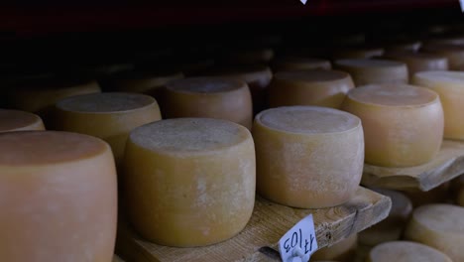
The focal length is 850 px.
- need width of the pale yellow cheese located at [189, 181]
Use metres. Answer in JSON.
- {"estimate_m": 0.20}
